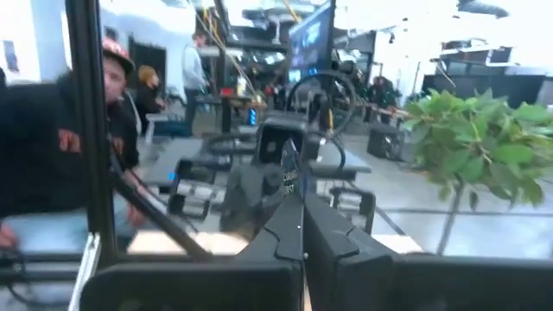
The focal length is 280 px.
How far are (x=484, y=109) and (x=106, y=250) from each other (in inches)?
27.19

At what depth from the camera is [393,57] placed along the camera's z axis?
5062 mm

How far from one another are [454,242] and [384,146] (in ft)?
8.98

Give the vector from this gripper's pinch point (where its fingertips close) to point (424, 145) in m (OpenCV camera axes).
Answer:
(0.242, -0.038, 0.358)

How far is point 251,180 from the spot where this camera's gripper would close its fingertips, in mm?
132

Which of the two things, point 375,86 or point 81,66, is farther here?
point 375,86

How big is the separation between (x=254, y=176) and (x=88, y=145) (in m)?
0.37

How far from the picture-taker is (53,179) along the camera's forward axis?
101.8cm

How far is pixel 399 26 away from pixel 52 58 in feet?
18.11

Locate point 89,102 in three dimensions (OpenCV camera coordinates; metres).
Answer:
(-0.300, -0.089, 0.451)

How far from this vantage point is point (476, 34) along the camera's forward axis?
449.2cm

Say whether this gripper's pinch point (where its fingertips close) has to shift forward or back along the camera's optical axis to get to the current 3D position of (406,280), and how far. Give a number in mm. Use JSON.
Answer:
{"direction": "back", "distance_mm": 72}

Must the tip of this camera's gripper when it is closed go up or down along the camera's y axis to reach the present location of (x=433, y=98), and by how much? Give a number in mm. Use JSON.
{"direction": "up", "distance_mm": 118}

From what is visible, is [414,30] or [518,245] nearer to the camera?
[518,245]

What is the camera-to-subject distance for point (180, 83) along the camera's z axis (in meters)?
4.00

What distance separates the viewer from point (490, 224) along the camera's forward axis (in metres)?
2.88

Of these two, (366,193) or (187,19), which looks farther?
(187,19)

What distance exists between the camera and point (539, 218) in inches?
123.77

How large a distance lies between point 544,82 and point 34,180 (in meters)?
6.07

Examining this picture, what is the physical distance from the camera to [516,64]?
14.279 feet

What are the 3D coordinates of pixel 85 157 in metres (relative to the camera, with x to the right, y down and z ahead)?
(-0.321, 0.001, 0.473)

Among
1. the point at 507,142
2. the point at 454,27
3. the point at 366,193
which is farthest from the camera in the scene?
the point at 454,27

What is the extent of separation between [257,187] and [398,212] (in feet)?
10.31

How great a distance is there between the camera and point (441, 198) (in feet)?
1.73

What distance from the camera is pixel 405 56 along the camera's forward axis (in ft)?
16.26

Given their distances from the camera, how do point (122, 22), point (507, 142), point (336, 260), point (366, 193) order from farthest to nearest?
point (122, 22) → point (507, 142) → point (366, 193) → point (336, 260)

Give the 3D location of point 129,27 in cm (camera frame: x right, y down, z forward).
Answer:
(-215.2, -192.8, 412.1)
